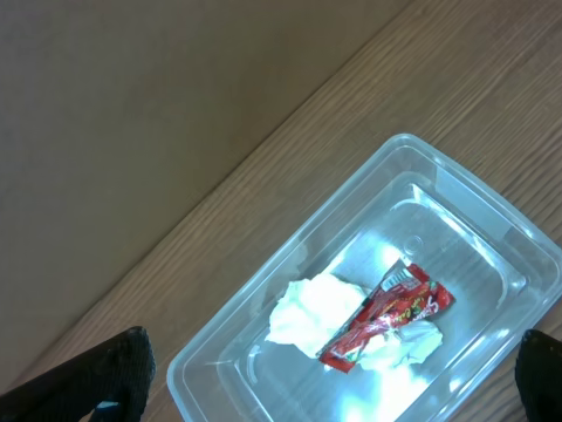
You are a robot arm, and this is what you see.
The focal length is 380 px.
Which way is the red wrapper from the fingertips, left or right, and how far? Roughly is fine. 0.07m right
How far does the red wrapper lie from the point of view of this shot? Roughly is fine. 0.36m
